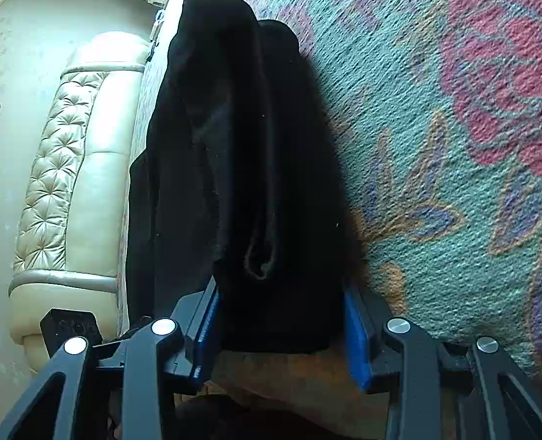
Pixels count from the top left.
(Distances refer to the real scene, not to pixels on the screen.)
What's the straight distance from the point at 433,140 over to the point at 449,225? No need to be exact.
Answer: Approximately 32 millimeters
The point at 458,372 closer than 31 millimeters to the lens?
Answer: No
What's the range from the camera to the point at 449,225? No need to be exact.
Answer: Approximately 93 millimeters
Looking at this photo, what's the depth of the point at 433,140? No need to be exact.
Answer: Approximately 99 millimeters
